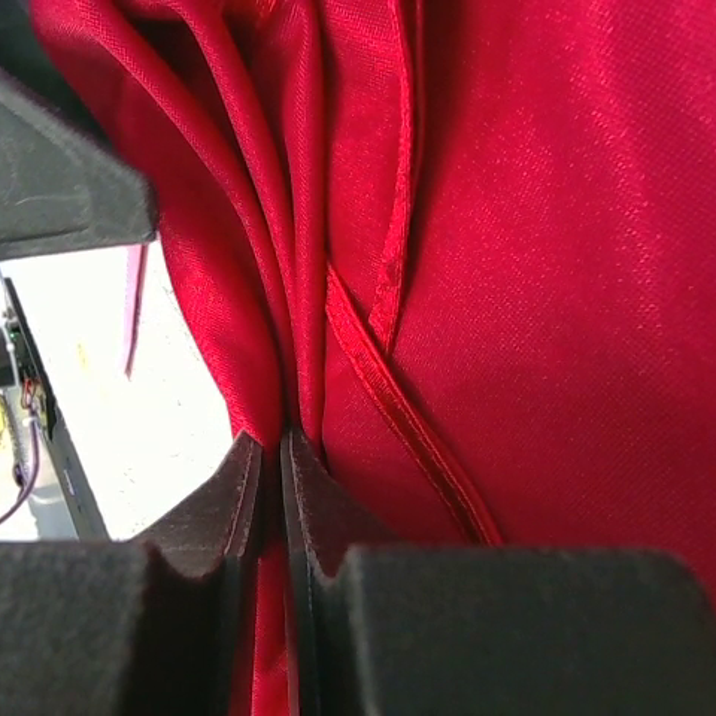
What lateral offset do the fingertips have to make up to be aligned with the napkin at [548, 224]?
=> 1.7in to the right
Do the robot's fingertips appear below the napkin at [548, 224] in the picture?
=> yes
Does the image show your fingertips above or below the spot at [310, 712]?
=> above
